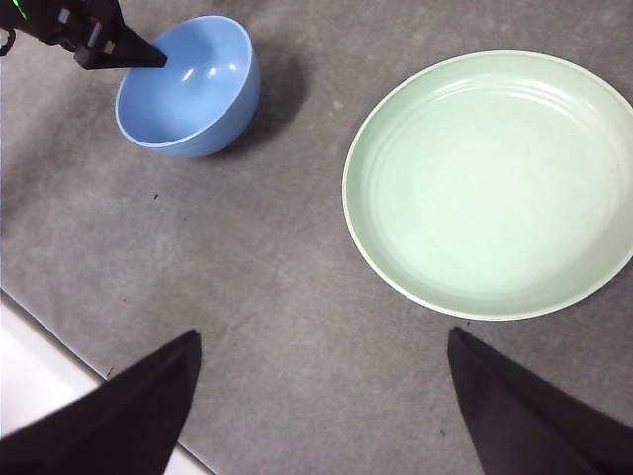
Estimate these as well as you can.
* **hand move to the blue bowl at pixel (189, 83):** Left by 13.0 cm, up by 5.3 cm and forward by 35.1 cm.
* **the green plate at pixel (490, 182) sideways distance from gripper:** Right by 11.9 cm.
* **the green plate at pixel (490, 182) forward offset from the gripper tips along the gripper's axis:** 21.1 cm.
